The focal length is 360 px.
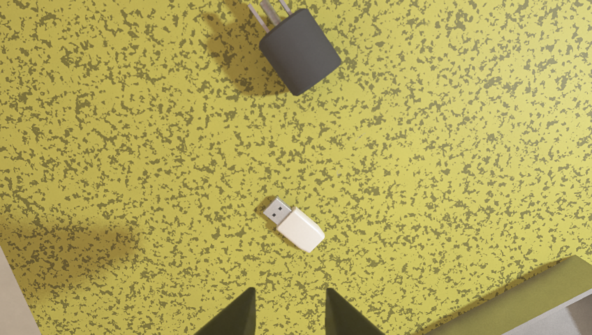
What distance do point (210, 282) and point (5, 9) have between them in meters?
0.184

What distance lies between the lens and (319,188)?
0.210 m

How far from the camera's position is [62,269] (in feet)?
0.725

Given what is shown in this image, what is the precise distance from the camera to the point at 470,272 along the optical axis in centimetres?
22.5

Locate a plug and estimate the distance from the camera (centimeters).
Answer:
(294, 225), 20.6 centimeters

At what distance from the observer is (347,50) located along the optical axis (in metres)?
0.191

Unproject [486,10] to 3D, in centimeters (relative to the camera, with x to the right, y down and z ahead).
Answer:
(9.8, -8.1, 18.6)

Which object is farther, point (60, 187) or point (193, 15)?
point (60, 187)

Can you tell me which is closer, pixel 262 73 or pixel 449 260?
pixel 262 73

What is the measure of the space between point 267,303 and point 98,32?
0.182m

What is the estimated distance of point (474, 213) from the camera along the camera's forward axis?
21.5cm

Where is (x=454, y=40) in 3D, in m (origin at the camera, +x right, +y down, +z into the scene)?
(0.083, -0.067, 0.190)

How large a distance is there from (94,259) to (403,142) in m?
0.197

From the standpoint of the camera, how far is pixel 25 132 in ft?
0.655

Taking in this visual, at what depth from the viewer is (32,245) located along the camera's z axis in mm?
217

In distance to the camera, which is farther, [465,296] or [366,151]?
[465,296]

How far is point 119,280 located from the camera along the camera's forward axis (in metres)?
0.223

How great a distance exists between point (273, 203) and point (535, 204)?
15.5 centimetres
